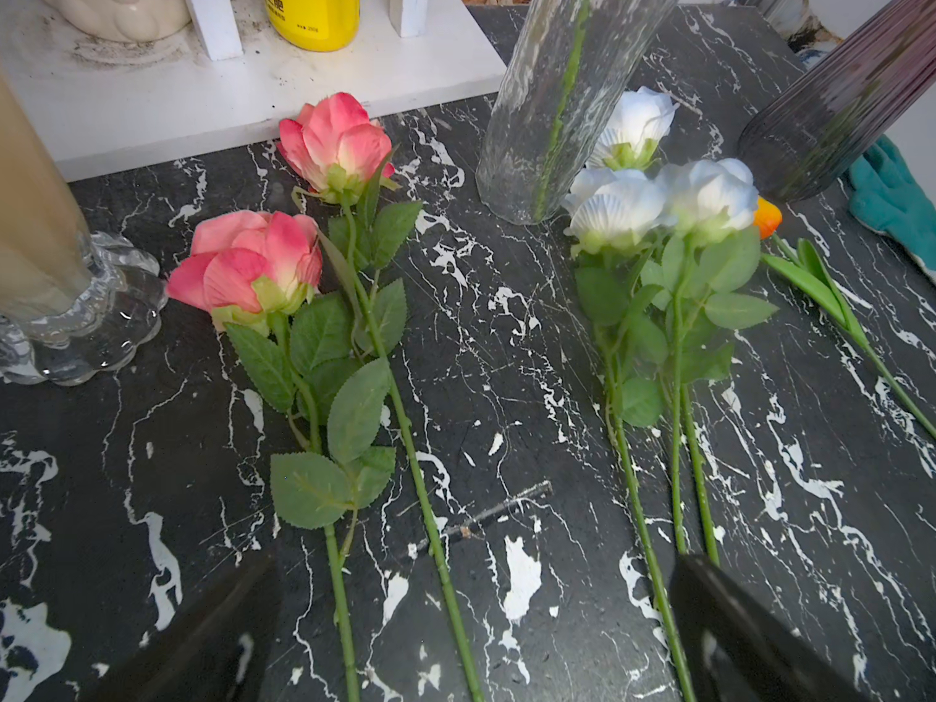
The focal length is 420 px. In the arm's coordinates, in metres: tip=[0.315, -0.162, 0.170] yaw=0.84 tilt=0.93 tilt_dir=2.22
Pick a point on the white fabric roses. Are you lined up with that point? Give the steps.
White fabric roses: at (610, 212)
Where the gripper would land, going straight down: (407, 561)
Error right in the image ≈ 0.127 m
Error up in the image ≈ 0.217 m
Image right, in the arm's axes = (cos(yaw), sin(yaw)) = (cos(0.84), sin(0.84)) = (0.667, 0.745)
Image up, in the arm's axes = (-sin(yaw), cos(yaw)) = (-0.745, 0.667)
Move = error right * image right + error up * image up = 0.127 * (0.667, 0.745) + 0.217 * (-0.745, 0.667) = (-0.077, 0.239) m
Target = tip + move = (0.315, -0.162) + (-0.077, 0.239) = (0.238, 0.077) m
Length of the move = sqrt((-0.077)^2 + 0.239^2) = 0.251 m
Lined up (within 0.02 m)? 0.251 >= 0.02, so no
